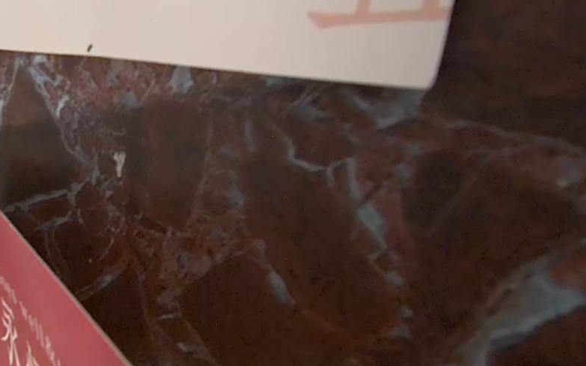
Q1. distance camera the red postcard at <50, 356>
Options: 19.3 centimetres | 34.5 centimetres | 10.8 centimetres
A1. 10.8 centimetres

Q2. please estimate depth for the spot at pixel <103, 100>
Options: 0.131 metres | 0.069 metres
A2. 0.131 metres

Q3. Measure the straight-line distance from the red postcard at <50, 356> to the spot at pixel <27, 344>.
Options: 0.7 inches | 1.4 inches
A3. 0.7 inches

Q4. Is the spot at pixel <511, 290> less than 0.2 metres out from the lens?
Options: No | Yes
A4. Yes

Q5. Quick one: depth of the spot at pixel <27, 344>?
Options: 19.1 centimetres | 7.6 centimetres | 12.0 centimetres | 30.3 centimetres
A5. 12.0 centimetres

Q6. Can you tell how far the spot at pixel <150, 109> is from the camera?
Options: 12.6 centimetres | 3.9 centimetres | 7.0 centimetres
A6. 12.6 centimetres

